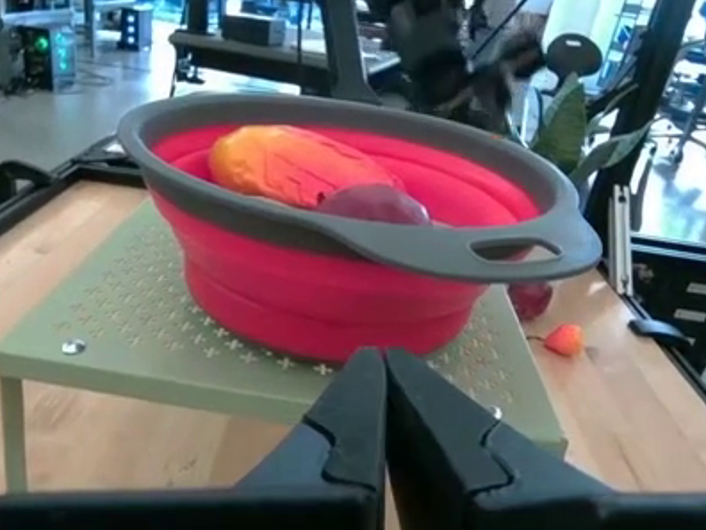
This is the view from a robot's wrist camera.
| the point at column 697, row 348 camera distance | 89 cm. |
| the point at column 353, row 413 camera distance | 8 cm. |
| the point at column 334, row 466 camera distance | 6 cm. |
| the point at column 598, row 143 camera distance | 67 cm. |
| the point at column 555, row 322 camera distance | 64 cm. |
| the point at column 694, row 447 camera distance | 48 cm. |
